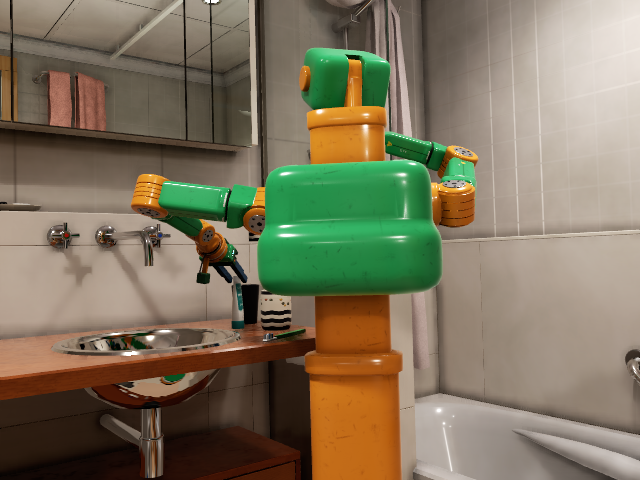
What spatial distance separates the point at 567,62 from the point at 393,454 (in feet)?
5.208

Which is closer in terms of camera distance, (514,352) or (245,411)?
(245,411)

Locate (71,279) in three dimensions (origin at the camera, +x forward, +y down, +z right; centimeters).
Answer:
(154.3, 10.2, -63.9)

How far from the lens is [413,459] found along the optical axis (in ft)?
5.003

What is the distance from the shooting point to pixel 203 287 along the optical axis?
1.766 m

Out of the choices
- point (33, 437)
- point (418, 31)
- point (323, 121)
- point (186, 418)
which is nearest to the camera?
point (323, 121)

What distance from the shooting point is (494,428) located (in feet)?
6.739

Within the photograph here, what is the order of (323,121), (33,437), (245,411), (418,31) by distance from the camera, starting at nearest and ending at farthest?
(323,121) < (33,437) < (245,411) < (418,31)

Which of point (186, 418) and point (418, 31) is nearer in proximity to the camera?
point (186, 418)

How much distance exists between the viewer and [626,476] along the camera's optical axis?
5.449ft

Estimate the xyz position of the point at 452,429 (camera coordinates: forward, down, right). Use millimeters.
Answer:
(2131, 673, 471)

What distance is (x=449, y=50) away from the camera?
94.67 inches

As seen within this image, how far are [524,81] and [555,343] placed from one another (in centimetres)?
91.9

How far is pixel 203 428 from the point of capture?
1747mm

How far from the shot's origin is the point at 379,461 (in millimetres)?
920

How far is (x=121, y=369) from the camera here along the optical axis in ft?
3.460

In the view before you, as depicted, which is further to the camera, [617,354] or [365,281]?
[617,354]

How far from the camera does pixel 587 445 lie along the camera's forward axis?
1782mm

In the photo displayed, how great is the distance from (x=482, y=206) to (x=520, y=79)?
1.563 ft

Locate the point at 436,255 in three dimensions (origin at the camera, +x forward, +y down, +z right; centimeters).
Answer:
(88.0, 2.3, 17.1)

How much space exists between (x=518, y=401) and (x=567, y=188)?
74.8 centimetres

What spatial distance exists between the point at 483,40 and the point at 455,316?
1.054 meters

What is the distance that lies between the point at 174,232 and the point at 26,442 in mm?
648
